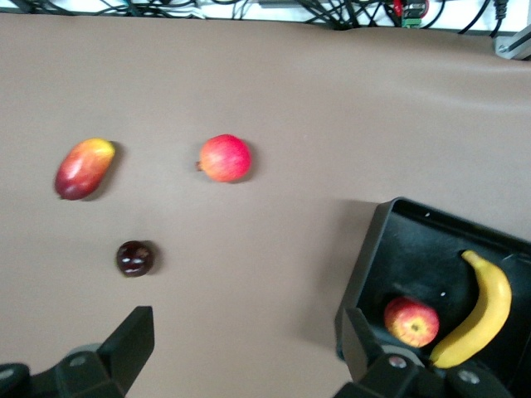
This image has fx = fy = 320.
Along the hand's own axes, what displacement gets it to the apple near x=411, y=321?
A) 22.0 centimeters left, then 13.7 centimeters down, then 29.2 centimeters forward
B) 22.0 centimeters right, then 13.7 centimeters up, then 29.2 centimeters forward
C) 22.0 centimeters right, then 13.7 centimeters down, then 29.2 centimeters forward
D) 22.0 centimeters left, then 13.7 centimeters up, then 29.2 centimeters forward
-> C) 22.0 centimeters right, then 13.7 centimeters down, then 29.2 centimeters forward
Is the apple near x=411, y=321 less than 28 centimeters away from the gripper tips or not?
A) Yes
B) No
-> B) No
